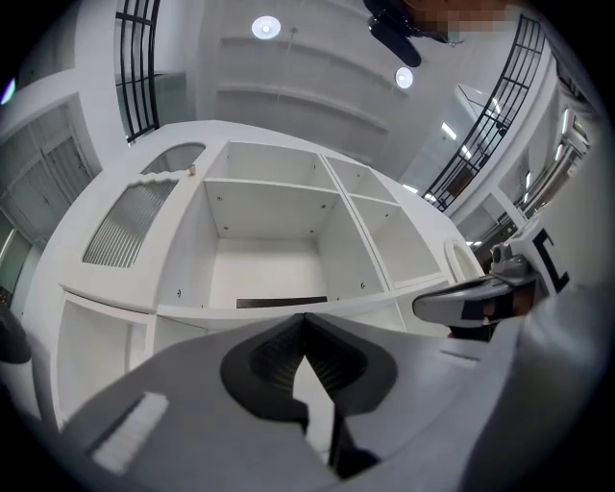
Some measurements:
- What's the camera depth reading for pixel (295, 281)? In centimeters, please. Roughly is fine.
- Pixel (295, 281) sits about 49 cm away.
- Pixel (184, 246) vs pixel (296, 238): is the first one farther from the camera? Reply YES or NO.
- NO
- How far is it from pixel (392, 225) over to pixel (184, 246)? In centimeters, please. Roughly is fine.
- approx 68 cm
